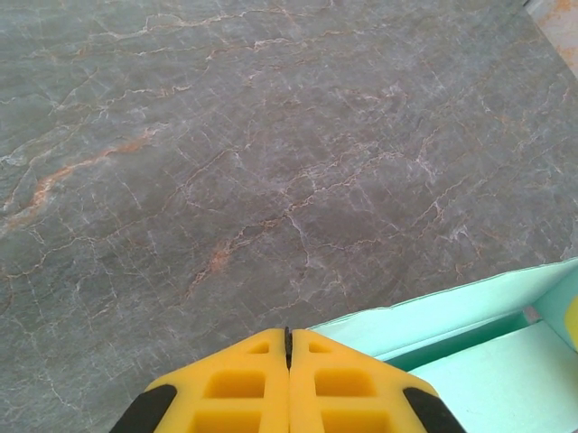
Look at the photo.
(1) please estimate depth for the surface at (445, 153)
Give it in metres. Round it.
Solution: 0.34 m
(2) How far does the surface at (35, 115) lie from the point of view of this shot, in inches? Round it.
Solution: 9 in
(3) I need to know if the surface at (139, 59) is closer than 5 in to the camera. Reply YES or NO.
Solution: NO
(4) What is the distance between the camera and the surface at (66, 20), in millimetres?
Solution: 270 mm
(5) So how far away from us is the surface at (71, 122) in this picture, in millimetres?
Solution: 237 mm
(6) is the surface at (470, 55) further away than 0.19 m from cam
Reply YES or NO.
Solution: YES
